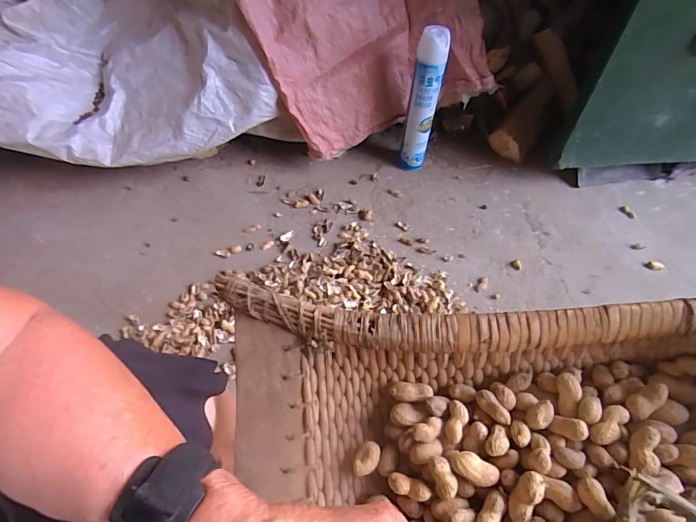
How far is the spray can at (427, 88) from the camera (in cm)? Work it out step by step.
Edge pixels: (438, 25), (409, 169)
Actual size: about 35.3 cm
Size in the image = sqrt((438 - 409)^2 + (169 - 25)^2) = 147 px
Focal length: about 410 px
Distance from the camera = focal length * actual size / size in the image = 410 * 35.3 / 147 = 98.5 cm
